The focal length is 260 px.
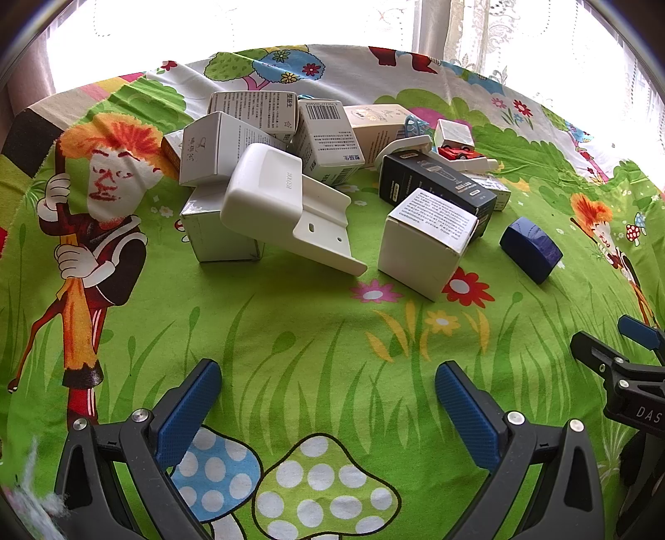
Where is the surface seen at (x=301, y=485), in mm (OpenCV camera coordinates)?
(-11, 80, 80)

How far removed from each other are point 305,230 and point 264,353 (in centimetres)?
6.4

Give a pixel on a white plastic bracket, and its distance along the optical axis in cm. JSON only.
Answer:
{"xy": [287, 200], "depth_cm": 10.8}

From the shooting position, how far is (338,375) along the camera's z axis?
4.35 inches

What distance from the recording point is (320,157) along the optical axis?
0.168 meters

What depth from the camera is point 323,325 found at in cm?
12.6

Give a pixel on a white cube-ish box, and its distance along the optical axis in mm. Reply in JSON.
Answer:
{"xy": [424, 245], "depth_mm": 115}

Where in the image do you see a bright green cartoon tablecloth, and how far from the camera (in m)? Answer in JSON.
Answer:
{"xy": [316, 332], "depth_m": 0.124}

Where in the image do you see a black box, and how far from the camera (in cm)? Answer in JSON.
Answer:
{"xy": [432, 183], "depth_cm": 15.0}

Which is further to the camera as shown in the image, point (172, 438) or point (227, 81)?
point (227, 81)

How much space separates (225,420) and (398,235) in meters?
0.120

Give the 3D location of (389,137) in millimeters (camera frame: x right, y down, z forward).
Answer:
(59, -143, 211)

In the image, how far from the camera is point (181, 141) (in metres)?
0.173

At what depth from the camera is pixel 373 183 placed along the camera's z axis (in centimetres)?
21.5

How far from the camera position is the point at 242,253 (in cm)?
15.1

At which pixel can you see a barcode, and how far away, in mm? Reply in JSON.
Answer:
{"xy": [323, 111], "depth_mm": 172}

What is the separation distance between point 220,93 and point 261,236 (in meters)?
0.138

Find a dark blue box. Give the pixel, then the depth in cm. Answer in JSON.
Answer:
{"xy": [532, 249], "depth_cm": 13.9}

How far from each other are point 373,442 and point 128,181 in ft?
0.761

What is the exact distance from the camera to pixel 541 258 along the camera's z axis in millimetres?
135

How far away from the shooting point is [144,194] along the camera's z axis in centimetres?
15.6

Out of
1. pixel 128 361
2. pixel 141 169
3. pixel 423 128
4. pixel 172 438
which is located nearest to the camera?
pixel 172 438

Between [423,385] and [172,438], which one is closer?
[172,438]
